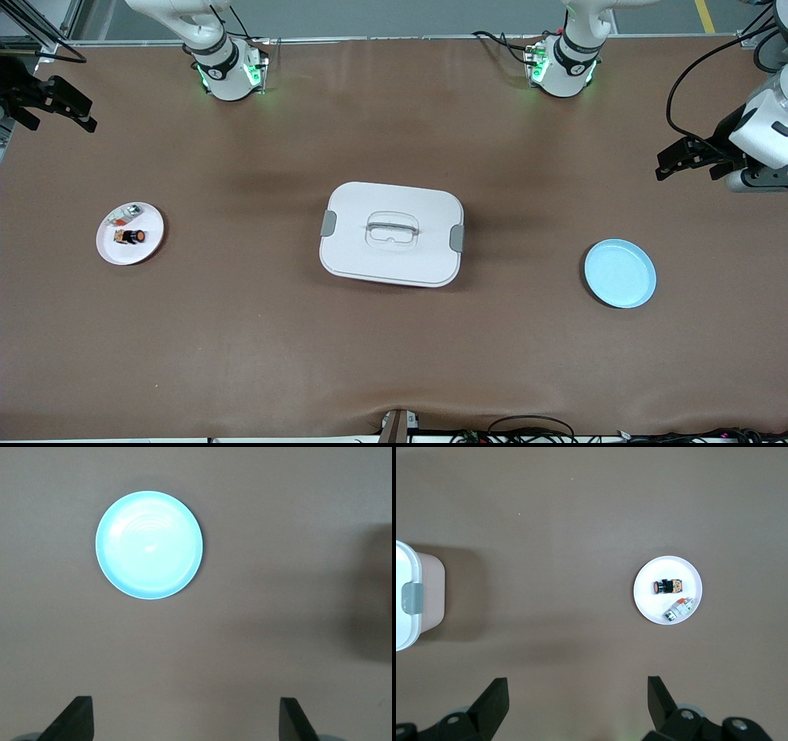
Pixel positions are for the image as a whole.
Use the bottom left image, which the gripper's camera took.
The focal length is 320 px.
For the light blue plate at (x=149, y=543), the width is 18.8 cm.
